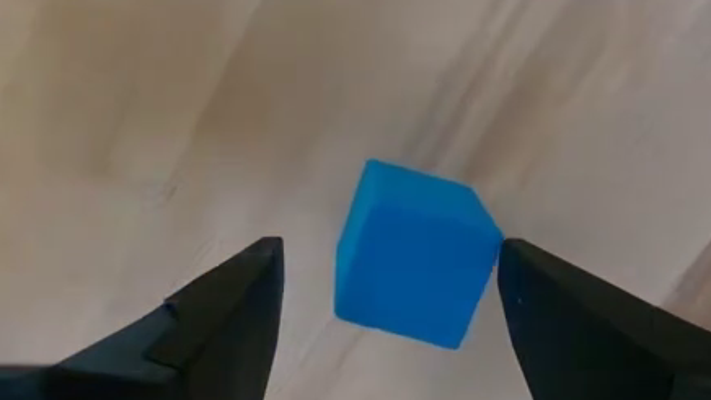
[request] How far off is the blue cube at 416,253 from whoever took this picture?
[reply] roughly 11 cm
[request] How far off is the surface at 93,113 from whoever took this picture?
[reply] roughly 13 cm
[request] How far off is the surface at 607,200 from whoever took this picture?
[reply] roughly 14 cm
[request] How far off is the surface at 700,157 from whoever took this picture?
[reply] roughly 13 cm
[request] How far off is the surface at 403,146 from whoever took this picture?
[reply] roughly 13 cm
[request] How far off is the surface at 662,186 from whoever took this picture?
[reply] roughly 14 cm
[request] Is the surface at 253,278 farther from the camera than the surface at 617,46? (Y/N)
[reply] N
